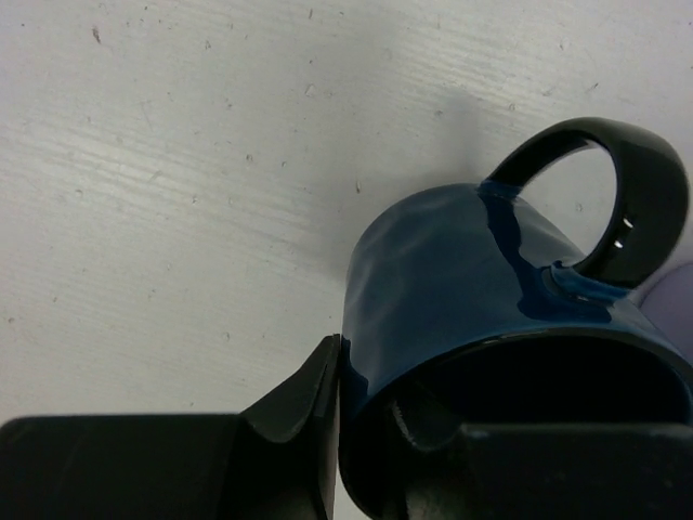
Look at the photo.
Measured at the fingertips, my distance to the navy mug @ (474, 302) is 0.066 metres.
